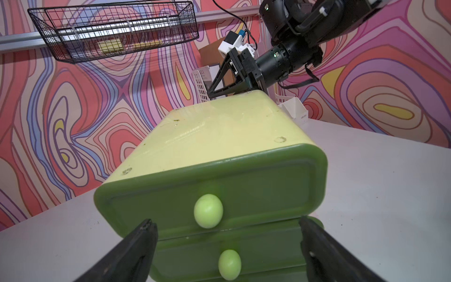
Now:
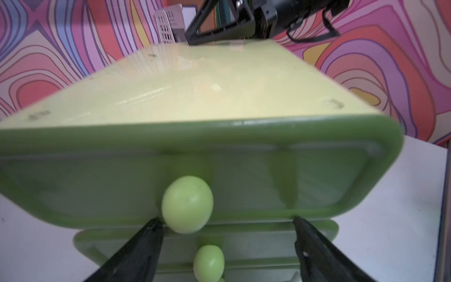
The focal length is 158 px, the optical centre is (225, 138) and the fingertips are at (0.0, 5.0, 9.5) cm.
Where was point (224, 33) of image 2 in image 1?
[229, 89]
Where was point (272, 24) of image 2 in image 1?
[261, 80]
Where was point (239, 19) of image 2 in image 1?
[236, 81]
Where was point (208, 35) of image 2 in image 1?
[220, 92]
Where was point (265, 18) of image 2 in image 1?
[255, 78]
